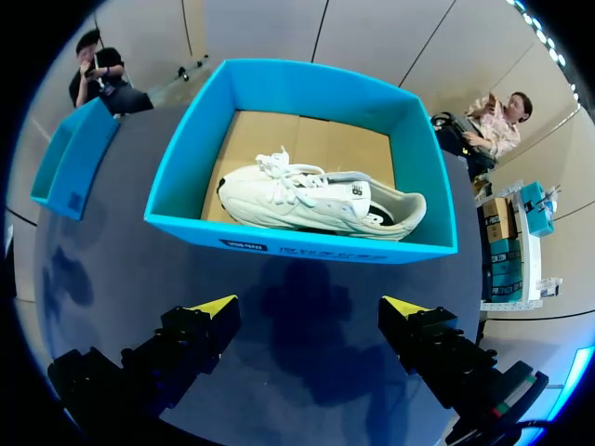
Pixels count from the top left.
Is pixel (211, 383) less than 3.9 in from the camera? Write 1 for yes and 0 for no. 0
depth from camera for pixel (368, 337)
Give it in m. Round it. 0.29 m.
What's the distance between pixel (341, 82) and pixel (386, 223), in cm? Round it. 26 cm.
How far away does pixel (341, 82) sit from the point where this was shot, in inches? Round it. 11 in.
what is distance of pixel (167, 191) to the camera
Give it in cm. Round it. 18 cm.
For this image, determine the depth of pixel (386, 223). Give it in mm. 295 mm.
